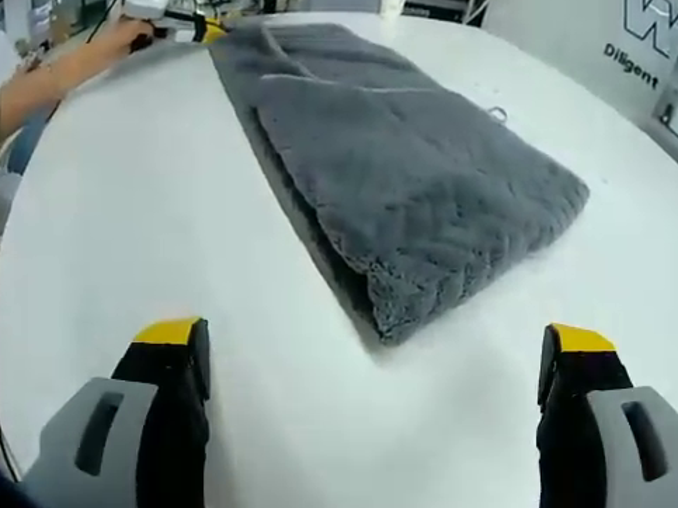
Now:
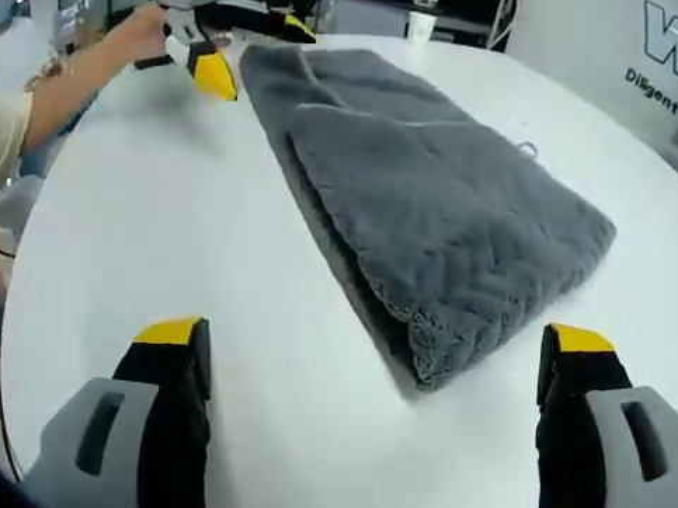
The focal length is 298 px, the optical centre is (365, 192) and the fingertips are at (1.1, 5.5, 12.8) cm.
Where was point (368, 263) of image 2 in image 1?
[327, 218]
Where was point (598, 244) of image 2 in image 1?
[571, 204]
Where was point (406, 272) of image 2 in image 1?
[365, 226]
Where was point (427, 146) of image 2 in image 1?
[392, 110]
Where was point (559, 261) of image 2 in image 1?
[527, 216]
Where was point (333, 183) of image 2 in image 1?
[293, 144]
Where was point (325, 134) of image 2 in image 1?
[288, 101]
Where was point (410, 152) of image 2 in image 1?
[374, 115]
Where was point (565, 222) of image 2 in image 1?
[535, 182]
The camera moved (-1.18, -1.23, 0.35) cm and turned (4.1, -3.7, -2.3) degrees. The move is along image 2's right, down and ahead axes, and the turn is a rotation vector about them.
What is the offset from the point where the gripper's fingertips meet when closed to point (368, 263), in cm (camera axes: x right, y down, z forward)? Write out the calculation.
Same point in image 1: (327, 218)
Lens distortion: small
With the camera's turn undone = (327, 218) rotated by (-4.1, 3.7, 2.3) degrees = (345, 238)
Parallax in y = 238 - 263 = -25 px
Pixels from centre = 238 - 192 = 46 px
Depth = (focal length * move down - pixels from centre * move ahead) / parallax = (298 * (-1.23) - 46 * 0.35) / (-25) = (-366.54 - 16.1) / (-25) = -382.64 / (-25) = 15.3 cm
Right of the camera = (x - centre x) * depth / focal length = (368 - 365) * 15.3 / 298 = 0.2 cm
Down from the camera = (y - centre y) * depth / focal length = (263 - 192) * 15.3 / 298 = 3.6 cm
From the fingertips = (right, down, depth) - fingertips = (0.2, 3.6, 15.3) - (1.1, 5.5, 12.8) = (-0.9, -1.9, 2.5) cm
Between the fingers? no
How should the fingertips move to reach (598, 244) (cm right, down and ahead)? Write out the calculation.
Same point in image 1: (571, 204)
Lens distortion: too large to triangulate
Depth ≈ 19.4 cm
Right of the camera ≈ 19.8 cm
Down from the camera ≈ 4.5 cm
From the fingertips = (right, down, depth) - fingertips = (19.8, 4.5, 19.4) - (1.1, 5.5, 12.8) = (18.7, -1.0, 6.6) cm
Between the fingers? no
